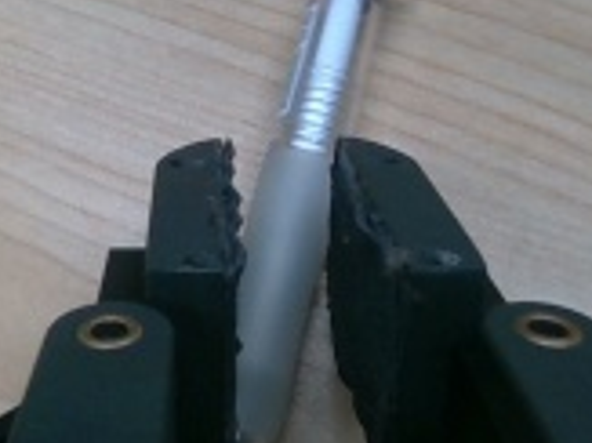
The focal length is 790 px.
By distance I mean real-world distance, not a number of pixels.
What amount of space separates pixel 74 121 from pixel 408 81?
0.05 m

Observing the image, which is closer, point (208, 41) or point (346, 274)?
point (346, 274)

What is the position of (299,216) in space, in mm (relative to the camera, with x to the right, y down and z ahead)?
(0, -1, 95)

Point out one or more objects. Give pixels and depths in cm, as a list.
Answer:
- pen [339,34]: 12.4 cm

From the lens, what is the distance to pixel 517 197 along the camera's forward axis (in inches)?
4.64

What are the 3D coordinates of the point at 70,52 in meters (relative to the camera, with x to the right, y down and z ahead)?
(-0.039, -0.029, 0.131)

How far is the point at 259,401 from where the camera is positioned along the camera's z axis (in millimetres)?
93

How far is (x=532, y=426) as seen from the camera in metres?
0.06

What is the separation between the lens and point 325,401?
3.64 inches

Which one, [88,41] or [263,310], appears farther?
[88,41]

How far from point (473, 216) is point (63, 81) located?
0.07 m

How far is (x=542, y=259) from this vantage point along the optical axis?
0.11 metres

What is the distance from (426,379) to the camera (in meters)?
0.07

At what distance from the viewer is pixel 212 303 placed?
0.07 metres

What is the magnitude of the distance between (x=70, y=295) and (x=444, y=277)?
6.3cm

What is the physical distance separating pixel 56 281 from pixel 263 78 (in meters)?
0.05

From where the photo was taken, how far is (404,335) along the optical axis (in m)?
0.07
